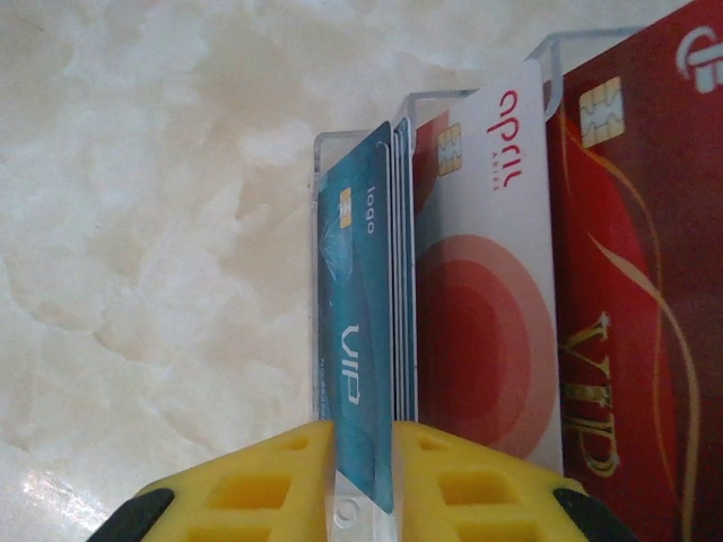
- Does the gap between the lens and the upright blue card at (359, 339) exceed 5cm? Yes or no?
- Yes.
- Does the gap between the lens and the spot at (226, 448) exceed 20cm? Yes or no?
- No.
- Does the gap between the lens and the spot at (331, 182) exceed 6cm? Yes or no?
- Yes.
